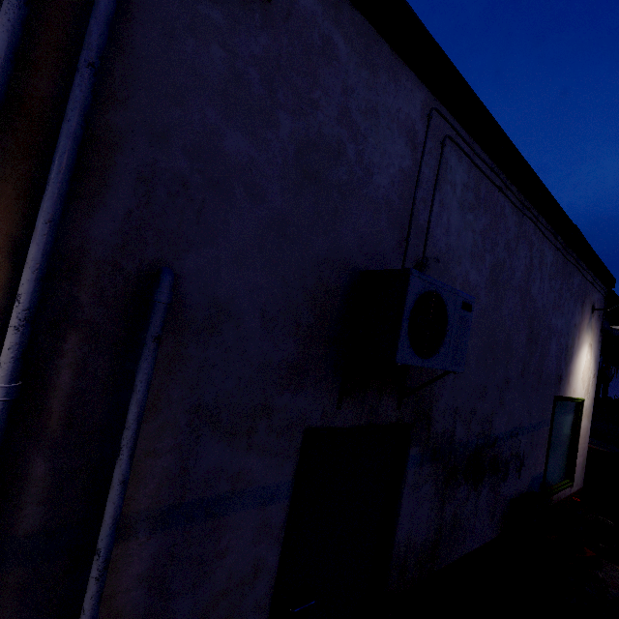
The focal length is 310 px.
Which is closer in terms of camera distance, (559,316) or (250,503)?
(250,503)

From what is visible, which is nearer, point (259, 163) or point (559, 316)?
point (259, 163)

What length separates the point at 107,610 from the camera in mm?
1312

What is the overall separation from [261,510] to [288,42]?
2.56m

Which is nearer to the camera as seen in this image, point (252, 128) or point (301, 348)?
point (252, 128)

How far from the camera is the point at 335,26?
6.02 ft

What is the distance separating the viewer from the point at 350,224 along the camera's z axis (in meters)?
2.01

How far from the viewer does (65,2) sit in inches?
43.8

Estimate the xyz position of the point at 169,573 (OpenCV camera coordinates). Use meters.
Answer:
(-0.66, 1.24, 1.46)

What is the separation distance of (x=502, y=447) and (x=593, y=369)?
4112mm

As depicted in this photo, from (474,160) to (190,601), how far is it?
379 cm

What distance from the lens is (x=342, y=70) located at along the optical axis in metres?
1.89

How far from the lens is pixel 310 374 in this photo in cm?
189

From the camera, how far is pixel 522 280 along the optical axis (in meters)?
3.74

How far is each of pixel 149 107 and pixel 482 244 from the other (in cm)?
298

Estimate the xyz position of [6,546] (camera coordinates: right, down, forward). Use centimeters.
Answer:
(-108, 85, 111)

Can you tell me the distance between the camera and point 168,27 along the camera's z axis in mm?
1313

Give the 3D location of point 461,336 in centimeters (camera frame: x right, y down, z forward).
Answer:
(104, 18, 211)

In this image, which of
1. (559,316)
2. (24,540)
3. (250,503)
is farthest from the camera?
(559,316)

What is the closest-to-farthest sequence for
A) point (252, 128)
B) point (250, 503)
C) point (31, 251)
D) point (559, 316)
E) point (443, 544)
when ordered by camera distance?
point (31, 251) < point (252, 128) < point (250, 503) < point (443, 544) < point (559, 316)

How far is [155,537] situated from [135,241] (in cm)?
133

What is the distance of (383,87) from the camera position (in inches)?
83.0

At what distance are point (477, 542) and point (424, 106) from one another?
438 cm
